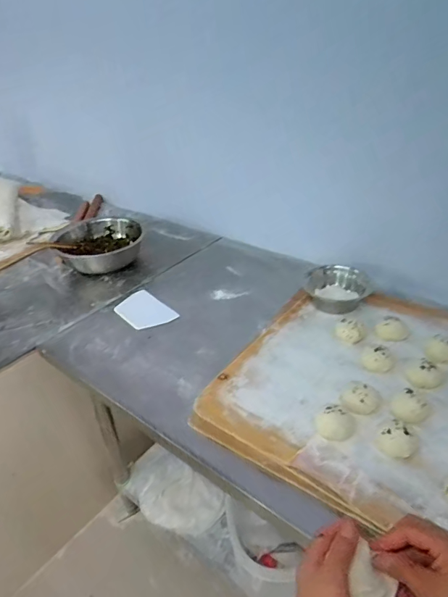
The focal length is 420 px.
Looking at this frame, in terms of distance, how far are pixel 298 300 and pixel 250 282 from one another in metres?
0.270

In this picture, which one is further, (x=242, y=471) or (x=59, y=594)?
(x=59, y=594)

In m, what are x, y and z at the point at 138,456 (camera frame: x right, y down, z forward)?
(-0.301, 0.559, 1.466)

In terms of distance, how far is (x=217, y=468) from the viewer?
802mm

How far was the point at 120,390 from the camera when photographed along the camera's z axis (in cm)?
94.8

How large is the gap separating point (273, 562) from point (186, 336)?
2.207 feet

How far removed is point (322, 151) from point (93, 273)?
0.821 m

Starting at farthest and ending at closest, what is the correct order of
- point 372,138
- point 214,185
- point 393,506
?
point 214,185, point 372,138, point 393,506

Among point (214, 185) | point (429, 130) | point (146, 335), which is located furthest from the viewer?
point (214, 185)

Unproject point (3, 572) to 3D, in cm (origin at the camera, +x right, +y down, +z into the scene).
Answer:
(-69.8, 86.5, 131.4)

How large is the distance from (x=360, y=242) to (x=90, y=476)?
120.5 cm

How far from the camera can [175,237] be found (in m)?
1.647

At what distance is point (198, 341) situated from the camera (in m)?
1.092

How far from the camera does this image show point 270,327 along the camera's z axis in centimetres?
107.8

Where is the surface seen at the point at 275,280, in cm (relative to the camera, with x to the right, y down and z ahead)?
(16.2, -5.6, 130.1)

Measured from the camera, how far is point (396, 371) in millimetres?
896

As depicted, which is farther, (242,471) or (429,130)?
(242,471)

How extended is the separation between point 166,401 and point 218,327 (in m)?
0.284

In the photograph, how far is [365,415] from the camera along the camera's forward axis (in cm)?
81.5

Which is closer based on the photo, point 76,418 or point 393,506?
point 393,506

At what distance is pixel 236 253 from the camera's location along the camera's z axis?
1.416 meters

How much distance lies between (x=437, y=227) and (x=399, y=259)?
0.325 meters

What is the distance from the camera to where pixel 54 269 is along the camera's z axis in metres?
1.445
